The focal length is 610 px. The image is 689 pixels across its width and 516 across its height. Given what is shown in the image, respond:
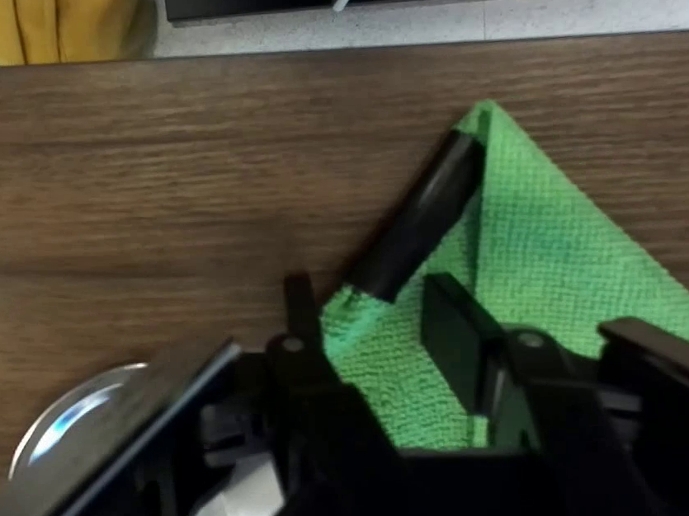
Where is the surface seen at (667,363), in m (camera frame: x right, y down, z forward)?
(0.061, 0.020, 0.123)

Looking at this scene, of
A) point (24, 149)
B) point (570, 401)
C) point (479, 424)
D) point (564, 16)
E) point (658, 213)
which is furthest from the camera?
point (564, 16)

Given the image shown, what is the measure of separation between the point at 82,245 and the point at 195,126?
0.05 m

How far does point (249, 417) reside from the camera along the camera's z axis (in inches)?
4.32

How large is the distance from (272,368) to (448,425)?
0.248 ft

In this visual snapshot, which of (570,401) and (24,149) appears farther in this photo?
(24,149)

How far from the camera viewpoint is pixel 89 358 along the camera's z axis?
17.8cm

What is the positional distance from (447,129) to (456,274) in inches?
1.61

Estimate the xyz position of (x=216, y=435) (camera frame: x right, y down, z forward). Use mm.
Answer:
(-22, 31, 104)

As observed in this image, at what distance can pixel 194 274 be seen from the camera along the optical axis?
0.18m

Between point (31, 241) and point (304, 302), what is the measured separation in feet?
0.28

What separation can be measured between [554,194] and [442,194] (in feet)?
0.10

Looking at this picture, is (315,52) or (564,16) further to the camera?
(564,16)

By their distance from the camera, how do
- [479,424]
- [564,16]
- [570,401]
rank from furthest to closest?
[564,16], [479,424], [570,401]

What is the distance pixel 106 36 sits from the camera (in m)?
0.75

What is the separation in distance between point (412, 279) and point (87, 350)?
0.327 feet

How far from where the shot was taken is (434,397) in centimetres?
15.0

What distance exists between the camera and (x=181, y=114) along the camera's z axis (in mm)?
166

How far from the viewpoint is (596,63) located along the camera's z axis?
0.17 metres

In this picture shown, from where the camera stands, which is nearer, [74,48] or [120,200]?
[120,200]

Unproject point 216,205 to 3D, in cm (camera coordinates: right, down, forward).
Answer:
(-3.7, -1.5, 17.3)

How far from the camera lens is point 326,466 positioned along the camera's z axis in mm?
92

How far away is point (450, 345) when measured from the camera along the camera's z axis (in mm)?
142
